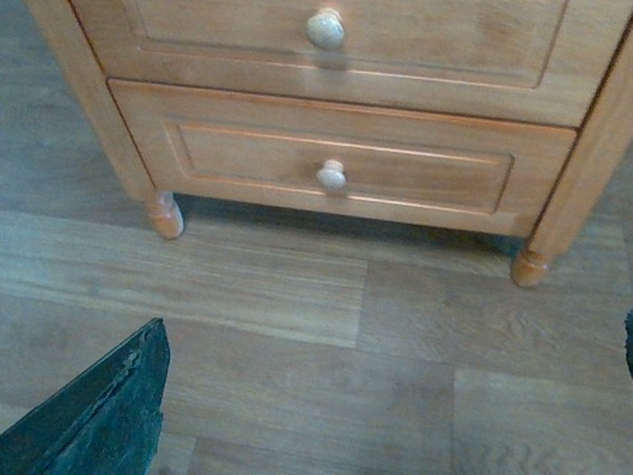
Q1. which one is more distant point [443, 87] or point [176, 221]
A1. Point [176, 221]

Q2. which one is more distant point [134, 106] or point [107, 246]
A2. Point [107, 246]

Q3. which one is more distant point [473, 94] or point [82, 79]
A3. Point [82, 79]

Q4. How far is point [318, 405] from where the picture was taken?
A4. 0.553 meters

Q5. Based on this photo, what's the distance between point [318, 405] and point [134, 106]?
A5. 0.325 meters

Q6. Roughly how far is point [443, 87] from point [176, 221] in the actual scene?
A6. 0.366 meters

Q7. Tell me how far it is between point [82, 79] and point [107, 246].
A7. 0.257 meters

